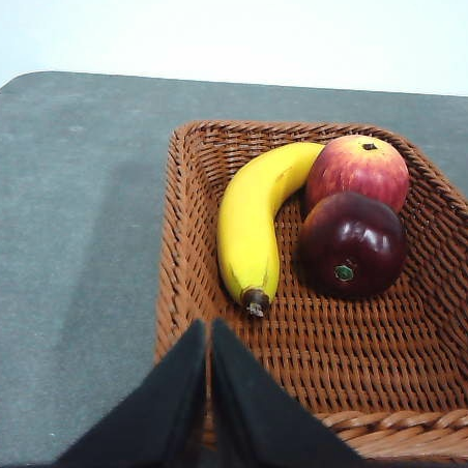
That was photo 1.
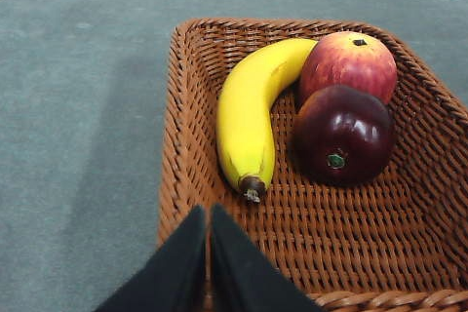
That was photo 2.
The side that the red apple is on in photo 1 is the right.
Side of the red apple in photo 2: right.
